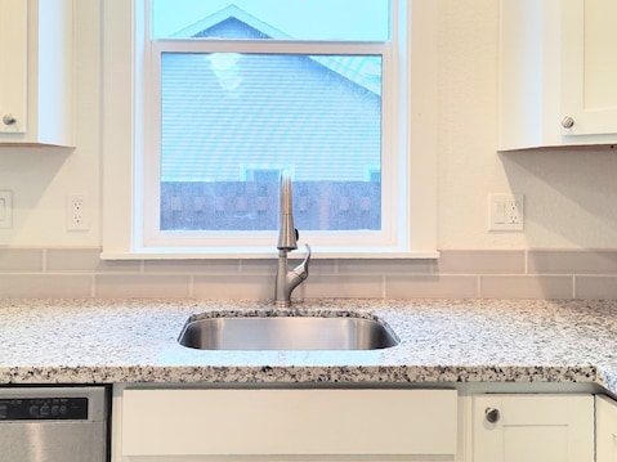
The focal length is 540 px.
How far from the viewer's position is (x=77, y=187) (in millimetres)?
1552

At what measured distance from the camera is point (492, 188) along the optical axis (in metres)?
1.67

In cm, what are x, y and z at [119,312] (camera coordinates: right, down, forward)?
(-50, 21, 139)

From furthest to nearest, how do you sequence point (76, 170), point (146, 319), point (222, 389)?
point (76, 170)
point (146, 319)
point (222, 389)

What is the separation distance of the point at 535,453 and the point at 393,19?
1311 mm

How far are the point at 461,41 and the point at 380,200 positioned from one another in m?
0.53

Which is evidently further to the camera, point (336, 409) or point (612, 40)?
point (612, 40)

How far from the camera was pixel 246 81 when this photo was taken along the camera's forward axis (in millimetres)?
1721

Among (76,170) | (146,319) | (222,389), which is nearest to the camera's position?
(222,389)

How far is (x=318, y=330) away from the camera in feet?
4.85

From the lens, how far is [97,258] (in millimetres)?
1565

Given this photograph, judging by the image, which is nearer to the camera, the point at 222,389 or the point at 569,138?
the point at 222,389

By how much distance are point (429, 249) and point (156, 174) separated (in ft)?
2.87

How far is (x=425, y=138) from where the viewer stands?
164 cm

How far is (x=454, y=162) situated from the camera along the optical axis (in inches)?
65.6

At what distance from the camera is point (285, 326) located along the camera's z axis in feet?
4.85

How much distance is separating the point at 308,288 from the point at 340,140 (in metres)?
0.49

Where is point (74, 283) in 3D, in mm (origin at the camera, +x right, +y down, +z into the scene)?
(-696, 157, 1558)

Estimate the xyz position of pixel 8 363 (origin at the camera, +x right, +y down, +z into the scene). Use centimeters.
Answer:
(-53, 24, 93)

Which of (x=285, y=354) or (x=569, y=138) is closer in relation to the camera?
(x=285, y=354)

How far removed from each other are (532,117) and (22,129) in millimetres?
1303

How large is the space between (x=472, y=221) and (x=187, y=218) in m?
0.88

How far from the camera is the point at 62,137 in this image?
1.47m
